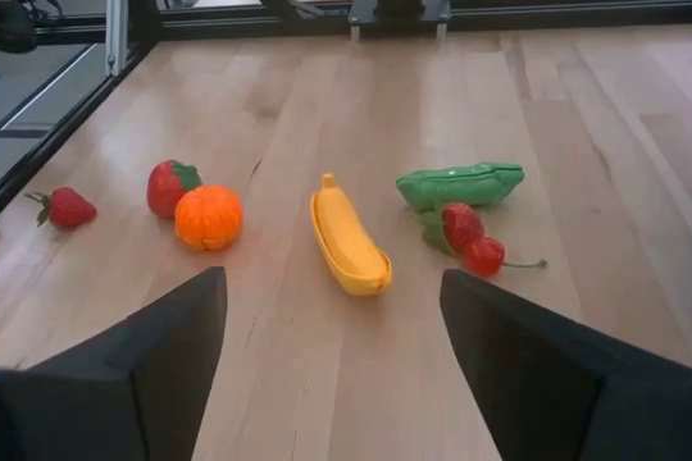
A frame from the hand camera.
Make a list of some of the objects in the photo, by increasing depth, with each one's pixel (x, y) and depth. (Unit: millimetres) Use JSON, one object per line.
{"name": "yellow banana", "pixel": [351, 256], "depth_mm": 264}
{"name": "red cherry", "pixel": [485, 256], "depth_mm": 269}
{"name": "red cherry", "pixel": [463, 226], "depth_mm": 281}
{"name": "green pea pod", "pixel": [432, 222], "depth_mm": 296}
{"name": "orange pumpkin", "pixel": [205, 217], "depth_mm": 304}
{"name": "green pea pod", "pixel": [482, 183], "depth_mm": 306}
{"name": "red strawberry", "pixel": [169, 179], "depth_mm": 331}
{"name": "red strawberry", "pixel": [64, 206], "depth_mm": 347}

